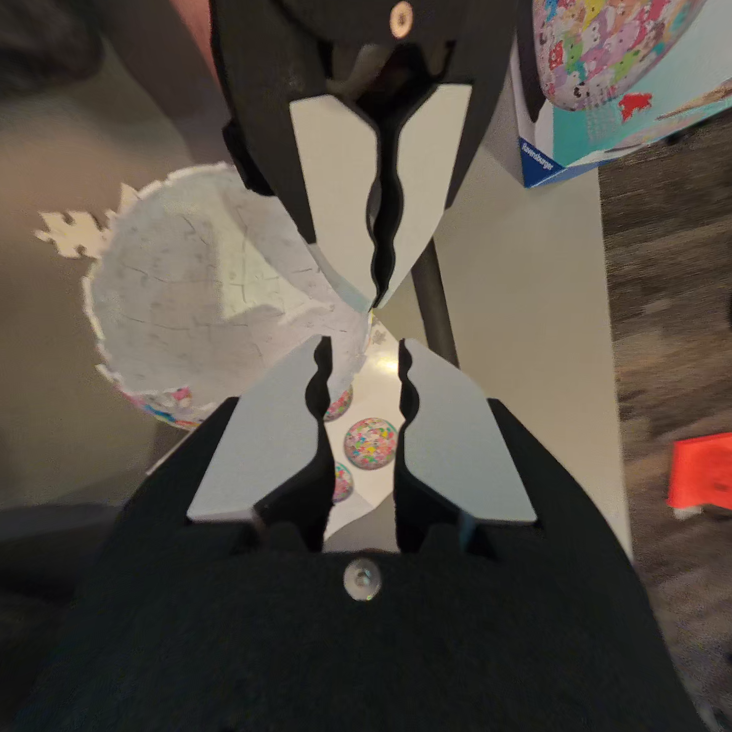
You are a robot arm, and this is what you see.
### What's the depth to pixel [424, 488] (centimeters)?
6.8 cm

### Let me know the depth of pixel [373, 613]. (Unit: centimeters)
4.5 cm

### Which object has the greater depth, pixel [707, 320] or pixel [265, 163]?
pixel [707, 320]

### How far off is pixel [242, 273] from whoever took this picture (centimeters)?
20.4 cm

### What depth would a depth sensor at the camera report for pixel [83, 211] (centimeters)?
19.6 cm

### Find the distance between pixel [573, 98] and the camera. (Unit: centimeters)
19.4 cm

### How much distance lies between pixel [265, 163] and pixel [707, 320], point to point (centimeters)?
170.4 cm

